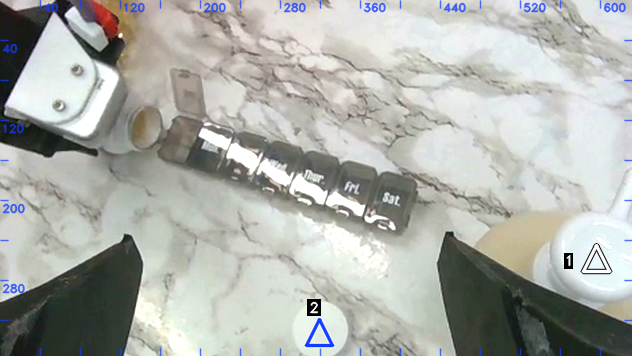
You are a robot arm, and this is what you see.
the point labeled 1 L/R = right
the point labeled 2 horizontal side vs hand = right
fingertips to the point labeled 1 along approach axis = 8 mm
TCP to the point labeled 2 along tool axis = 73 mm
